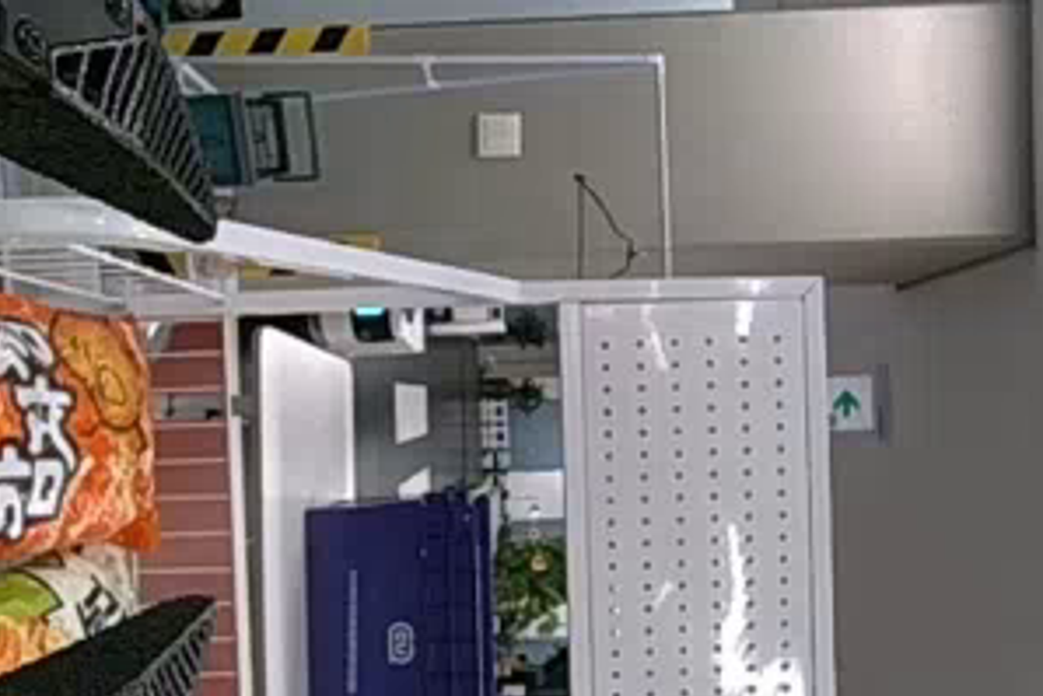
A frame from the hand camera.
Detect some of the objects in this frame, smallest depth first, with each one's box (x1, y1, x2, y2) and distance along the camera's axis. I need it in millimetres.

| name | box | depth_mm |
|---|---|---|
| white wall switch | [476, 112, 522, 157] | 2201 |
| green exit sign | [830, 374, 882, 434] | 3139 |

